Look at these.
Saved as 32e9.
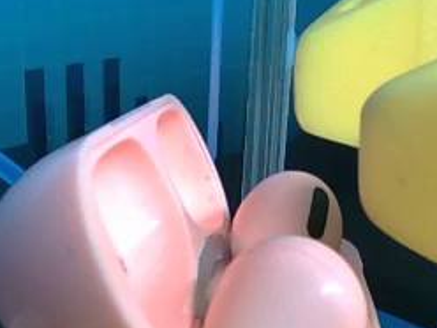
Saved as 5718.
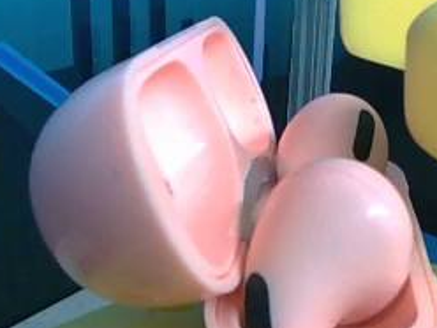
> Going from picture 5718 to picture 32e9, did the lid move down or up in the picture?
Down
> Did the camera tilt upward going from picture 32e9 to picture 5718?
No
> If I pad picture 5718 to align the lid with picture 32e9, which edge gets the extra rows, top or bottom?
Top
